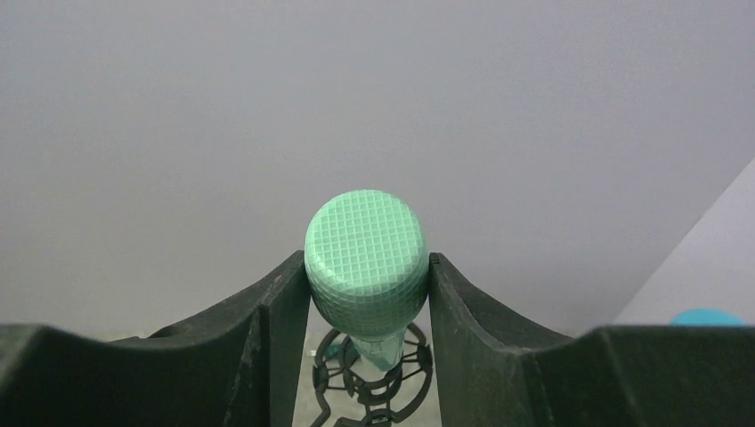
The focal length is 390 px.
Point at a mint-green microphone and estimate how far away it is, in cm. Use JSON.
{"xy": [365, 245], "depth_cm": 12.3}
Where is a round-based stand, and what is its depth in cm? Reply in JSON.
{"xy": [376, 391], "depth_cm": 30.4}
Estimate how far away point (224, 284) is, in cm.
56.8
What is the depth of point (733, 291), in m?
0.43
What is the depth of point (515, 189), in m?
0.45
